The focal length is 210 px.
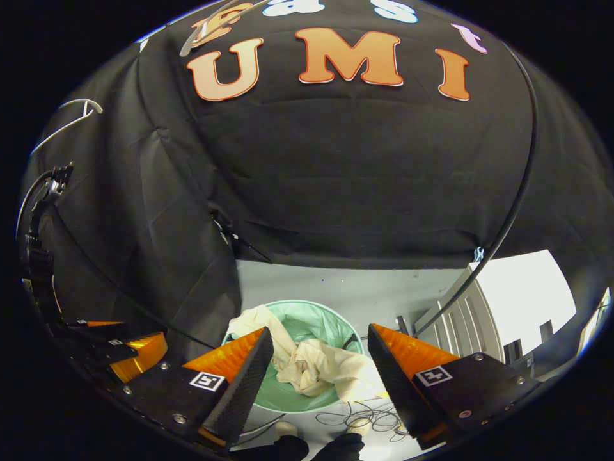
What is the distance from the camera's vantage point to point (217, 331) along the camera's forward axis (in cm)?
88.1

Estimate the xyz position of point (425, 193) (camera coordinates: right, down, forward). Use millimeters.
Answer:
(535, -196, 792)

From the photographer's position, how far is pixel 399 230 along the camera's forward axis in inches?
37.92

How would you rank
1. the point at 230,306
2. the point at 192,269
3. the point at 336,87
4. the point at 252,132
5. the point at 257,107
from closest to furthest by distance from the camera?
1. the point at 336,87
2. the point at 257,107
3. the point at 252,132
4. the point at 192,269
5. the point at 230,306

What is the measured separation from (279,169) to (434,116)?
69.3cm

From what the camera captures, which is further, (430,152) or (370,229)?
(370,229)

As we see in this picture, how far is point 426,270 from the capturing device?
111.5 centimetres

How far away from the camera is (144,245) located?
632mm

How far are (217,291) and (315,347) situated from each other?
64.0cm

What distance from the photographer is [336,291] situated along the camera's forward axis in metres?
1.09

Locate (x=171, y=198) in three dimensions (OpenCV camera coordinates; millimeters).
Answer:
(-615, -169, 761)

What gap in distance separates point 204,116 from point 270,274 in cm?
105.9

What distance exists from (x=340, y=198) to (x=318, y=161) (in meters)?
0.22

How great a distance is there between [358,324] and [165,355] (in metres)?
0.93

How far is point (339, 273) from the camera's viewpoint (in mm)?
1183

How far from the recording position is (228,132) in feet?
2.30

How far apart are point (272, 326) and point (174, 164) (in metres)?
0.88

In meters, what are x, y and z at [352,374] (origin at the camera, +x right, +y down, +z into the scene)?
(0.096, 0.356, 0.329)

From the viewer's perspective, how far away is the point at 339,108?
23.33 inches

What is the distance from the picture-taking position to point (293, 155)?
757 mm

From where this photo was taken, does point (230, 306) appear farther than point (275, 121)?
Yes

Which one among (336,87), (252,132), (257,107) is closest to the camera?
(336,87)
